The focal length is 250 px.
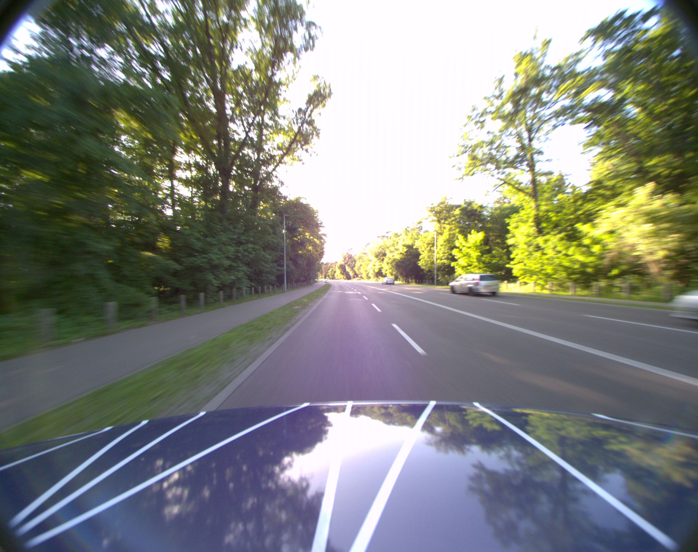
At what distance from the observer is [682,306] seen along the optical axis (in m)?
10.8

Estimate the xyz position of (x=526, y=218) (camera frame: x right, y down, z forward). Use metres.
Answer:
(17.04, -5.84, 23.68)

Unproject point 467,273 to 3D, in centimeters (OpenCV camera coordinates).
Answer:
(1428, -61, 2998)

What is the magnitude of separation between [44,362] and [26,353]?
1.00 meters

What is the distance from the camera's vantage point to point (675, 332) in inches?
239

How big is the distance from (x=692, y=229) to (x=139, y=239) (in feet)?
89.8

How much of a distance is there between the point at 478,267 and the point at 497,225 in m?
9.86

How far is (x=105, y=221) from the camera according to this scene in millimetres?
9190

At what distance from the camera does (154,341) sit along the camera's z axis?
6769mm

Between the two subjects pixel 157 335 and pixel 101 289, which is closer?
pixel 157 335

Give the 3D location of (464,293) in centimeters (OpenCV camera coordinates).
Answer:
(787, 102, 1690)

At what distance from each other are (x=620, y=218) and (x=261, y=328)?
19.6 metres

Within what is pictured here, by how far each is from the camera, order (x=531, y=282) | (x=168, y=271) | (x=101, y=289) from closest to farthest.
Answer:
1. (x=101, y=289)
2. (x=168, y=271)
3. (x=531, y=282)

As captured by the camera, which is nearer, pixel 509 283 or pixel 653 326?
pixel 653 326

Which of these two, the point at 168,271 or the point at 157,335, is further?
the point at 168,271

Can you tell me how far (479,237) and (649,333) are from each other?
26896mm

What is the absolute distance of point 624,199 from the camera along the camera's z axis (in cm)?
1700

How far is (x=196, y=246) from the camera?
1230 cm

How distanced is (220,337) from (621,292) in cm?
2165

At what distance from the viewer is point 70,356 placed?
5514 millimetres

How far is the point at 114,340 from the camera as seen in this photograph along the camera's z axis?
690 cm

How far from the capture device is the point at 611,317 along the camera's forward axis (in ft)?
26.8

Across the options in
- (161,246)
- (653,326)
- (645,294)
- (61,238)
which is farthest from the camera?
(645,294)
